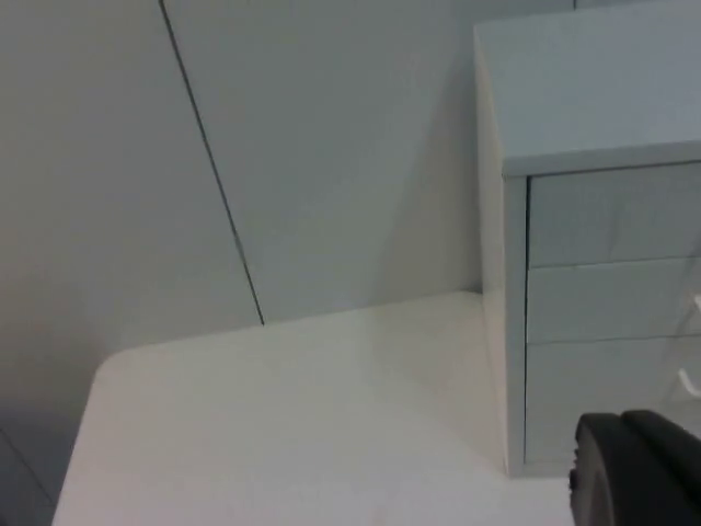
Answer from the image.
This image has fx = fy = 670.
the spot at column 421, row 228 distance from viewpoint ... 80.7 cm
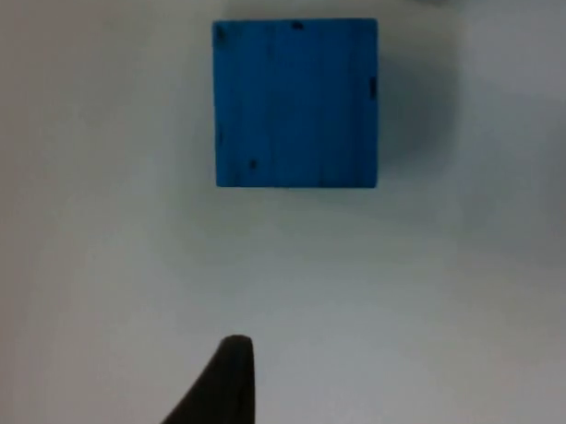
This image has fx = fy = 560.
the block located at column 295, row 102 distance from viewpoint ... 17.1 cm
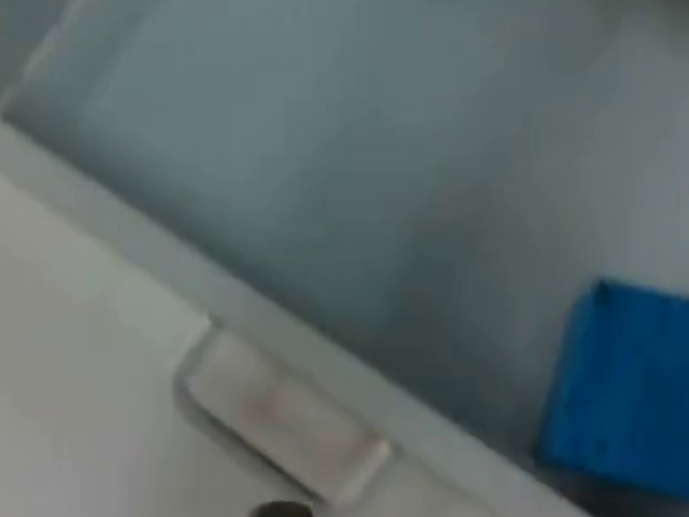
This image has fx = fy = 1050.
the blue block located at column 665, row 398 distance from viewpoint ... 28.8 cm
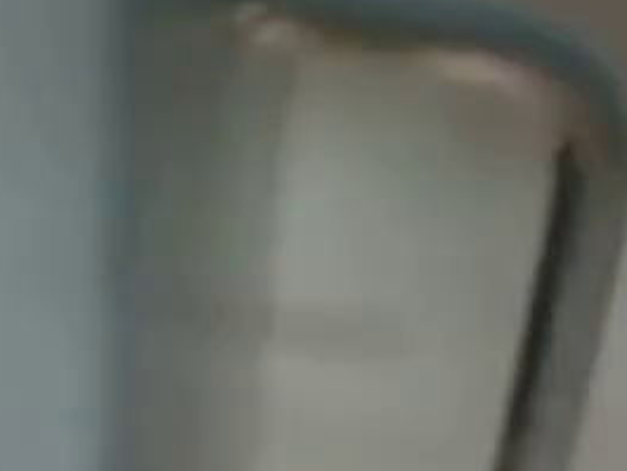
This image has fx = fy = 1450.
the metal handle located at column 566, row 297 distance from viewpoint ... 14.2 cm
